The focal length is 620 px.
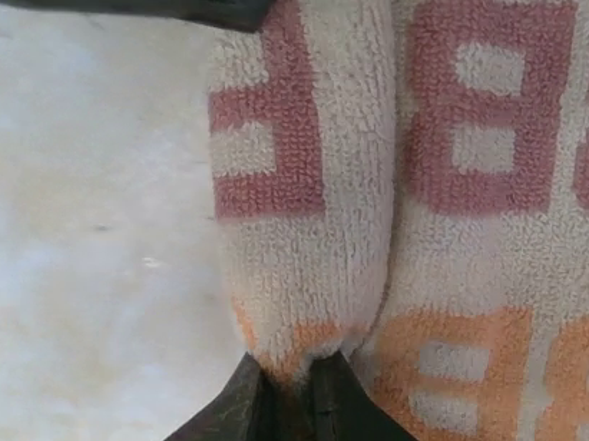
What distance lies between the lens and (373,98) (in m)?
0.12

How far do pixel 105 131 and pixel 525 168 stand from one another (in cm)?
9.4

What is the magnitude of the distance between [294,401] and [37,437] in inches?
3.17

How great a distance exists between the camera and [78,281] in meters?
0.15

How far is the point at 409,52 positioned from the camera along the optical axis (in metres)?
0.13

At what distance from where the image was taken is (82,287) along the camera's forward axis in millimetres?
154

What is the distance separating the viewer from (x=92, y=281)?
0.504 ft

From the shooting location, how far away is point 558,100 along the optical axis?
0.13 meters

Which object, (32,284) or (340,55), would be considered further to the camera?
(32,284)

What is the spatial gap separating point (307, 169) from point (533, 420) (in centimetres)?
8.1

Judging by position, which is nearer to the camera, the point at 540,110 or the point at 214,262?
the point at 540,110

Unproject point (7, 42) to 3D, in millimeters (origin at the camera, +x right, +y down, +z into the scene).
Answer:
(-64, -39, 143)

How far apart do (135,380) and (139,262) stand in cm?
3.2

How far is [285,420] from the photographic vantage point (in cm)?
12.9

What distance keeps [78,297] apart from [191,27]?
0.230 ft

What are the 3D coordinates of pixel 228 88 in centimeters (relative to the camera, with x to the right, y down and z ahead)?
(-1.2, -2.5, 12.0)

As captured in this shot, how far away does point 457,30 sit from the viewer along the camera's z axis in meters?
0.12

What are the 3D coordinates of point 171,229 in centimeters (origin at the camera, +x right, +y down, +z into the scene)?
(-2.9, 0.2, 14.9)

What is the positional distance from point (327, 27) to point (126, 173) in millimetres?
60

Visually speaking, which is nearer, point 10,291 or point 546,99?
point 546,99

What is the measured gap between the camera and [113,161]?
0.482 ft
